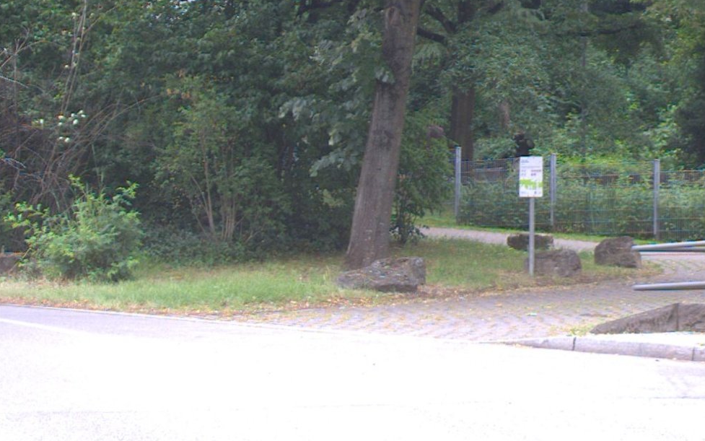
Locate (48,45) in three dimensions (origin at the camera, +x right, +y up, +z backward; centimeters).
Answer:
(-419, 240, -3424)

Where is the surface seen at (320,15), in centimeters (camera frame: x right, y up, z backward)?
(-49, 307, -3729)

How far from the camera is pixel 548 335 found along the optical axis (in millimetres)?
21722

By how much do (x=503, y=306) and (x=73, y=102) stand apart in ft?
30.0

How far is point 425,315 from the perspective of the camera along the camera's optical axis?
24647mm

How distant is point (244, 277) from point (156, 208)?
6.31 m

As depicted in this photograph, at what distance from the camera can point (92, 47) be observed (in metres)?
33.8

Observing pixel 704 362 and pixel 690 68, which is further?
pixel 690 68

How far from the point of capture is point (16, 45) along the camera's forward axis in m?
33.7

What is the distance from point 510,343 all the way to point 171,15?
13.7 metres

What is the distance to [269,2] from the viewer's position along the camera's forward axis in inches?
1432

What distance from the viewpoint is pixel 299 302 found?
2569 centimetres

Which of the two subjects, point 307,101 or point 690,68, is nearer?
point 307,101

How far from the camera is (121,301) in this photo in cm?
2552

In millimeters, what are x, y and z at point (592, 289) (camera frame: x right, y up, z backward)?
(2840, -816, -29221)

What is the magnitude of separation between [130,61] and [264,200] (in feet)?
8.41

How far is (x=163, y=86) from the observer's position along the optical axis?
33647mm

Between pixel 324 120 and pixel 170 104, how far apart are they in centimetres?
339

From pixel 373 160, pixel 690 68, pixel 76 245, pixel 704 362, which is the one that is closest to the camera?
pixel 704 362

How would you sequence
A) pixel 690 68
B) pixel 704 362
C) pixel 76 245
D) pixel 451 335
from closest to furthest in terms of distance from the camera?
1. pixel 704 362
2. pixel 451 335
3. pixel 76 245
4. pixel 690 68

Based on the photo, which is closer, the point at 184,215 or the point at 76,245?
the point at 76,245

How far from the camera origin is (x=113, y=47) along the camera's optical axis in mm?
40183

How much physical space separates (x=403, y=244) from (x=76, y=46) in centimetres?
563
